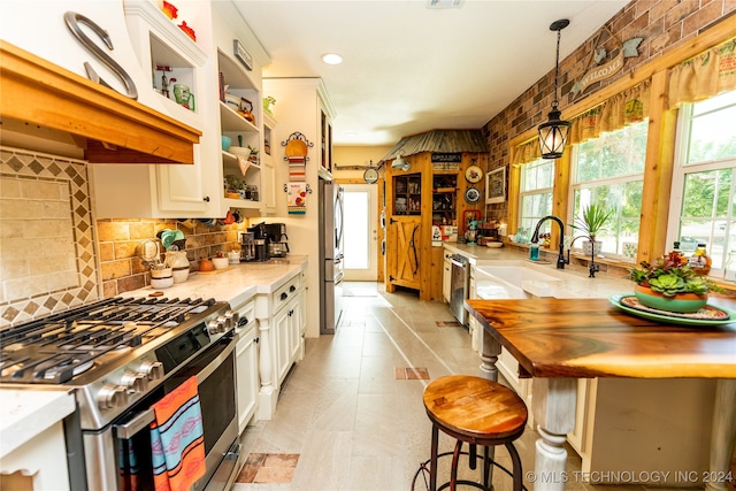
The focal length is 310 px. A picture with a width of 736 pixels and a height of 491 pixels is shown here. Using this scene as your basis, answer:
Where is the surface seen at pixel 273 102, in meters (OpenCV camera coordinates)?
(-0.96, -1.44, 3.15)

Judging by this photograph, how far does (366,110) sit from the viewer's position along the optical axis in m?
4.24

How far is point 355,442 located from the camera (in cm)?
185

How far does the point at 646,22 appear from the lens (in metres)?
1.99

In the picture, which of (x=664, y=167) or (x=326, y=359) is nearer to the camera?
(x=664, y=167)

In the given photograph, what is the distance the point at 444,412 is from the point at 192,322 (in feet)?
3.28

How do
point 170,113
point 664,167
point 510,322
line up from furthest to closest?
point 664,167, point 170,113, point 510,322

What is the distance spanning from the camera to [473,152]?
4.87 m

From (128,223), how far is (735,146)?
10.5 feet

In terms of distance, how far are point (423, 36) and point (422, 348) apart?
2.81 m

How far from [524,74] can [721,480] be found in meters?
3.30

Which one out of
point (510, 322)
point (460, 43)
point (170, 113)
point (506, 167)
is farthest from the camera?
point (506, 167)

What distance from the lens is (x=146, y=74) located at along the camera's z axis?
1.27 meters

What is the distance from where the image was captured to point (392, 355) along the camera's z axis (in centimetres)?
300

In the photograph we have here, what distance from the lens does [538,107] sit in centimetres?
333

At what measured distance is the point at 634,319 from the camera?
1.16 m

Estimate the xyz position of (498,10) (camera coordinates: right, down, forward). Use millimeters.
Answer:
(912, -1640, 2178)

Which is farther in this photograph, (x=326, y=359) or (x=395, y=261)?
(x=395, y=261)

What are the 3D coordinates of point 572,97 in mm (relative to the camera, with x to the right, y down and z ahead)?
(1821, -1323, 2779)

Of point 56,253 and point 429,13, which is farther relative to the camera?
point 429,13

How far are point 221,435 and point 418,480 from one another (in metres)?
0.99

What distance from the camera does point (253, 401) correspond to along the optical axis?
190cm

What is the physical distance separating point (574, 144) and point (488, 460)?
8.63ft
